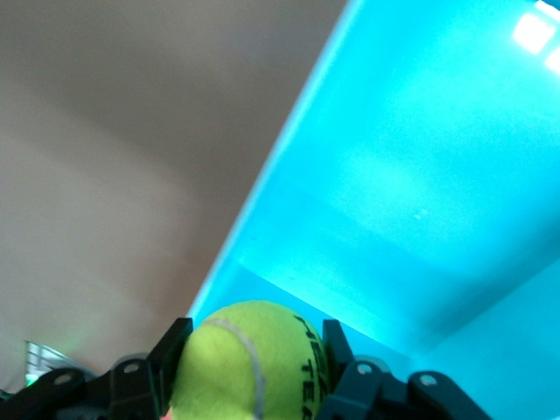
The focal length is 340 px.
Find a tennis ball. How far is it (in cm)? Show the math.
Pixel: (254, 362)
Edge pixels: (180, 360), (325, 360)
Size in the image = 325 - 180 = 145 px
Real size ≈ 5.6 cm
Depth = focal length × real size / size in the image = 340 × 5.6 / 145 = 13.1 cm
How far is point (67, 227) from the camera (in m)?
0.388
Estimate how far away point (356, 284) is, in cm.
33.2
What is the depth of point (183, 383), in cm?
12.5
